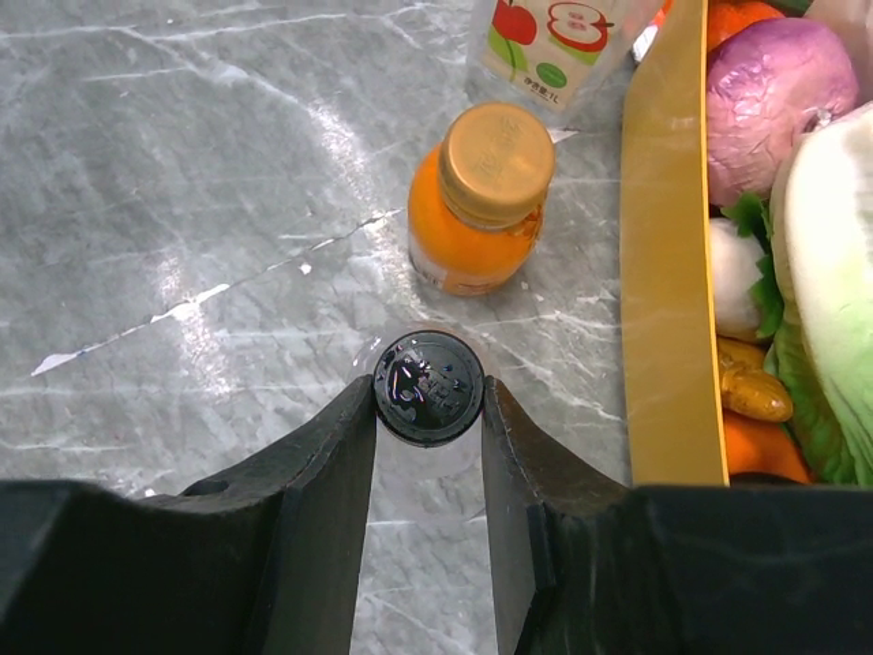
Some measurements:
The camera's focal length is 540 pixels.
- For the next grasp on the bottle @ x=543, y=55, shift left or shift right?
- I'm going with right.
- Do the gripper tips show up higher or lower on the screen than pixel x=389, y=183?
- The gripper tips are lower in the image.
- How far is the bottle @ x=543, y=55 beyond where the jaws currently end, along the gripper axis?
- It's 17.7 cm.
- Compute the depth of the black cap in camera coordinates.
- Approximately 13.7 cm.
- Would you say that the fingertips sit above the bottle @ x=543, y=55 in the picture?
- No.
